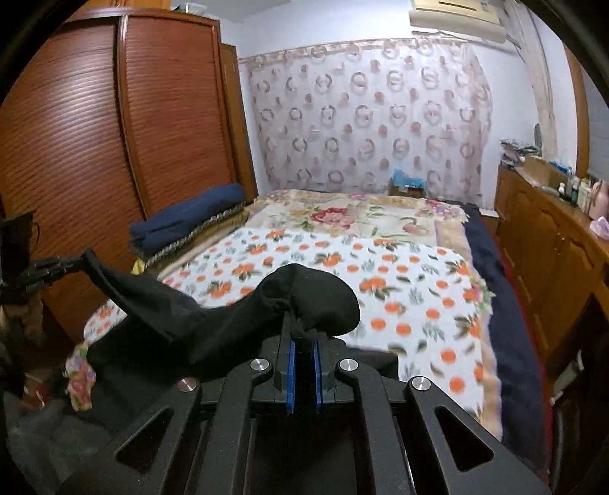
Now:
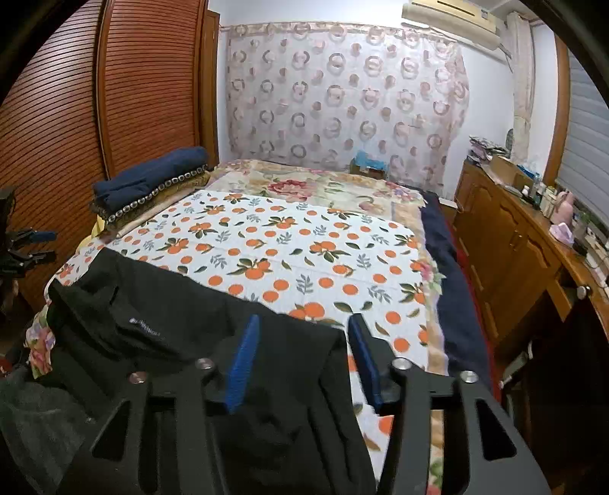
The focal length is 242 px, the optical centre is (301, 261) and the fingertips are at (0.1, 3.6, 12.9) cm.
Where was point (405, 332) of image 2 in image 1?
[461, 371]
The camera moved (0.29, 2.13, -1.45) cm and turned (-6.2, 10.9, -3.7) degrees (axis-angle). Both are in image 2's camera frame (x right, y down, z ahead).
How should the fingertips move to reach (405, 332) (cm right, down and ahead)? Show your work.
Match in image 1: (461, 371)
Lens distortion: too large to triangulate
Estimated depth ≈ 24.2 cm
Right of the camera ≈ 11.6 cm
Down from the camera ≈ 7.9 cm
Offset = (right, down, depth) - fingertips = (11.6, 7.9, 24.2) - (0.1, 3.6, 12.9) = (11.5, 4.3, 11.3) cm
Between the fingers? no
